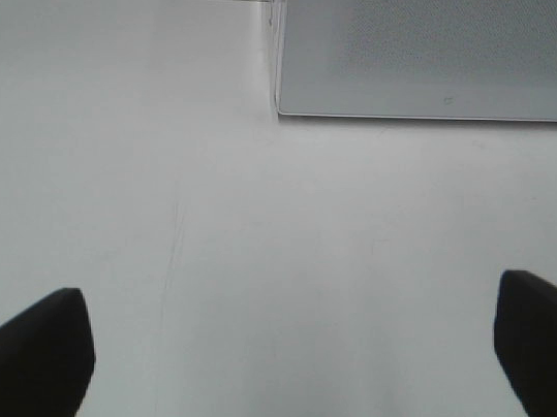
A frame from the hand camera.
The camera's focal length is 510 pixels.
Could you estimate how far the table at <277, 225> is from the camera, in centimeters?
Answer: Close to 44.7 centimeters.
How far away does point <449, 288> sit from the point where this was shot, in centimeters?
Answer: It's 41.7 centimeters away.
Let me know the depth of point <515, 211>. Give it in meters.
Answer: Looks like 0.474 meters.
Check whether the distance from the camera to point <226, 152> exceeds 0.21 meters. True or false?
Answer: True.
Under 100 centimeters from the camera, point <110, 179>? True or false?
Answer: True.
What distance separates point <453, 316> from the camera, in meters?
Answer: 0.401 meters from the camera.
